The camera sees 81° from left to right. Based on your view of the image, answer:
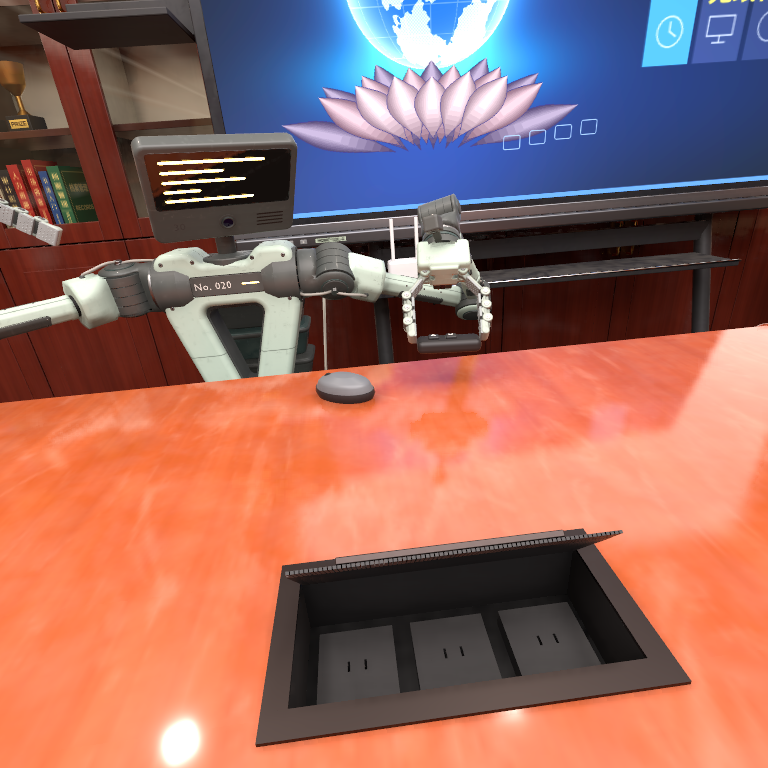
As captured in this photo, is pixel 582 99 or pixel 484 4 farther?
pixel 582 99

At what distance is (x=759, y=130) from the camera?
131.8 cm

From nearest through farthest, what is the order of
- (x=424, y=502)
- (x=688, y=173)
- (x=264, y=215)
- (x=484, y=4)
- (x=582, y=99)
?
1. (x=424, y=502)
2. (x=264, y=215)
3. (x=484, y=4)
4. (x=582, y=99)
5. (x=688, y=173)

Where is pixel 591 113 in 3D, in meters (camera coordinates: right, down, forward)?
(0.589, -0.767, 1.259)

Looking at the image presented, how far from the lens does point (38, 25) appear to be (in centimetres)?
99.8

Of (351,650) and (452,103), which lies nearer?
(351,650)

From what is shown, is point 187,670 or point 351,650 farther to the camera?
point 351,650

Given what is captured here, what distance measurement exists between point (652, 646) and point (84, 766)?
35.7cm

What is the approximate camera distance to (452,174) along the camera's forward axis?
4.235 ft

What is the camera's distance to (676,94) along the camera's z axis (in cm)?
125.9

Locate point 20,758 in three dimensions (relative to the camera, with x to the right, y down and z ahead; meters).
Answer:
(-0.216, 0.222, 0.264)

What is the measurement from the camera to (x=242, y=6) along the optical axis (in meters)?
1.09

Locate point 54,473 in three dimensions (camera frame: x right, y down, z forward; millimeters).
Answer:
(-403, 110, 544)

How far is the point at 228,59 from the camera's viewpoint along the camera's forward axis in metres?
1.13

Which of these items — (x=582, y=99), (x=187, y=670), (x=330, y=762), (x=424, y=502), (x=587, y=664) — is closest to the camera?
(x=330, y=762)

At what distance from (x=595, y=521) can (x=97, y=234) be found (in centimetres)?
183.2

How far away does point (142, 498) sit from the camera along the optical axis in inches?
19.10

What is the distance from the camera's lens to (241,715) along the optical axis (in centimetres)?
27.6

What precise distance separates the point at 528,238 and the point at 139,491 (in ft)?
4.44

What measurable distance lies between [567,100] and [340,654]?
1.45m

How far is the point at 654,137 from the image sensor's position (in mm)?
1300

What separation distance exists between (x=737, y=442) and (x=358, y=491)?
1.408 ft

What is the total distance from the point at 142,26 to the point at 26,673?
1.32 metres
